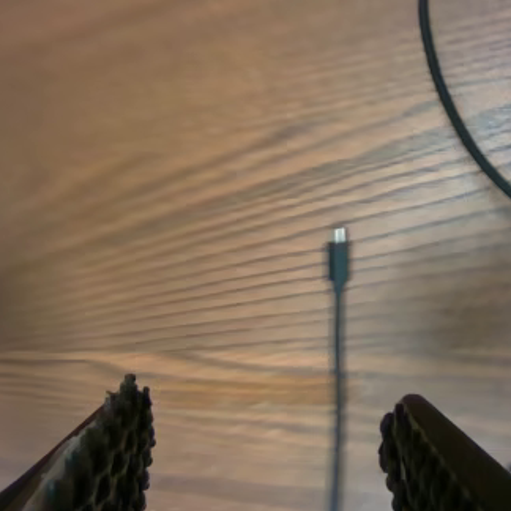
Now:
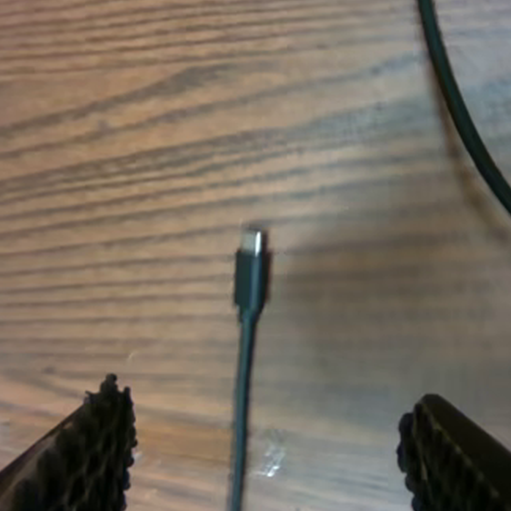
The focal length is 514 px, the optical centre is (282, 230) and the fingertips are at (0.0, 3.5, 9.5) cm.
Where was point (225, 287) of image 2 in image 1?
[319, 271]
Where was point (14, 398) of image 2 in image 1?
[172, 371]
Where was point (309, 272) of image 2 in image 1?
[377, 252]
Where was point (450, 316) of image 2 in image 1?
[479, 270]
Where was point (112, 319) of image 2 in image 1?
[242, 303]
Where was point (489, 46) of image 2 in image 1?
[481, 90]
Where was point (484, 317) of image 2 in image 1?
[503, 269]
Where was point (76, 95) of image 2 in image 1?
[209, 153]
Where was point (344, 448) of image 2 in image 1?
[416, 378]
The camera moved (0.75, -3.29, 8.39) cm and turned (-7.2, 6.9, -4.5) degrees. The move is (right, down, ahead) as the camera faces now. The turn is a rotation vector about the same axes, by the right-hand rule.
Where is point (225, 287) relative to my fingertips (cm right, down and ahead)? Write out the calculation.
Match in image 1: (319, 271)
Lens distortion: small
Without the rotation = (319, 271) rotated by (7.2, -6.9, 4.5) degrees = (256, 207)
Disparity in y = 207 − 287 = -80 px
Pixels from centre = 207 − 230 = -23 px
Depth = (focal length × move down − pixels from centre × move ahead) ÷ disparity = (514 × (-3.29) − (-23) × 8.39) ÷ (-80) = (-1691.06 − (-192.97)) ÷ (-80) = -1498.09 ÷ (-80) = 18.7 cm
Right of the camera = (x − centre x) × depth ÷ focal length = (225 − 282) × 18.7 ÷ 514 = -2.1 cm
Down from the camera = (y − centre y) × depth ÷ focal length = (287 − 230) × 18.7 ÷ 514 = 2.1 cm
From the fingertips = (right, down, depth) − fingertips = (-2.1, 2.1, 18.7) − (0.0, 3.5, 9.5) = (-2.1, -1.4, 9.2) cm
Would the fingertips close on that exact spot? no
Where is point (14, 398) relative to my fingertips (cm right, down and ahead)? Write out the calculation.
Match in image 1: (172, 371)
Lens distortion: small
Without the rotation = (172, 371) rotated by (7.2, -6.9, 4.5) degrees = (100, 296)
Disparity in y = 296 − 398 = -102 px
Pixels from centre = 296 − 230 = 66 px
Depth = (focal length × move down − pixels from centre × move ahead) ÷ disparity = (514 × (-3.29) − 66 × 8.39) ÷ (-102) = (-1691.06 − 553.74) ÷ (-102) = -2244.8 ÷ (-102) = 22.0 cm
Right of the camera = (x − centre x) × depth ÷ focal length = (14 − 282) × 22.0 ÷ 514 = -11.5 cm
Down from the camera = (y − centre y) × depth ÷ focal length = (398 − 230) × 22.0 ÷ 514 = 7.2 cm
From the fingertips = (right, down, depth) − fingertips = (-11.5, 7.2, 22.0) − (0.0, 3.5, 9.5) = (-11.5, 3.7, 12.5) cm
Would the fingertips close on that exact spot? no
